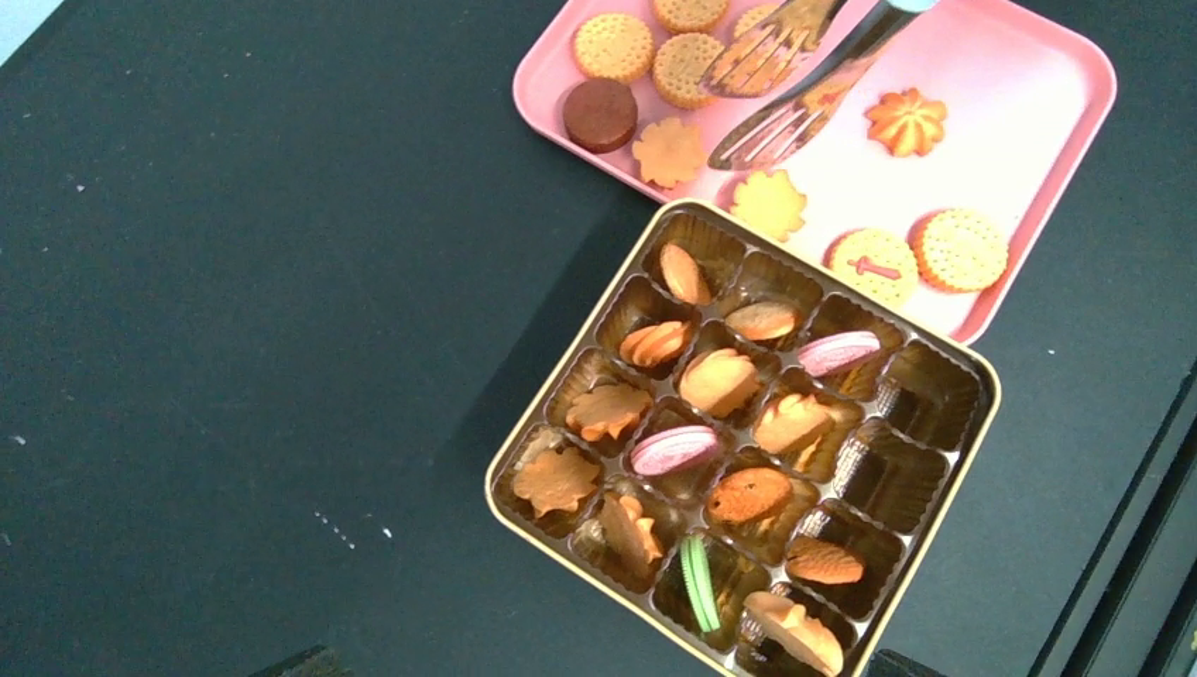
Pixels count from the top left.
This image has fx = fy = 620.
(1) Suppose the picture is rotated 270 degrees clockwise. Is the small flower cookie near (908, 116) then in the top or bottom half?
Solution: top
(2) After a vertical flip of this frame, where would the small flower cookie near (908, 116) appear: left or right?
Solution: right
